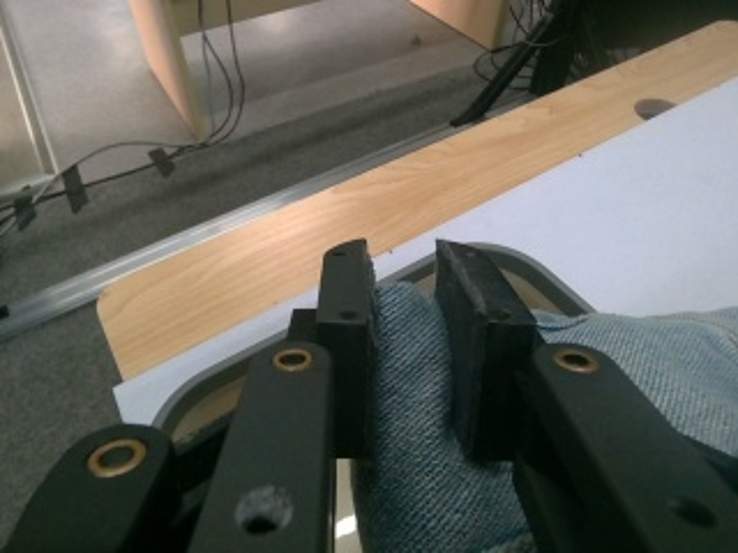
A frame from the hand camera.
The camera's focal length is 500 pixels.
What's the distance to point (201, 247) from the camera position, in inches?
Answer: 15 in
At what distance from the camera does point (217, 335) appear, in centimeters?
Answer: 34 cm
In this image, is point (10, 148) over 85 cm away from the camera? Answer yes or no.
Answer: yes
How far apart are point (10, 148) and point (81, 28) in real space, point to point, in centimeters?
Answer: 83 cm
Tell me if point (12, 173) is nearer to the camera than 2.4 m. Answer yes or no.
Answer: yes
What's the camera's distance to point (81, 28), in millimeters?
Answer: 2075 mm
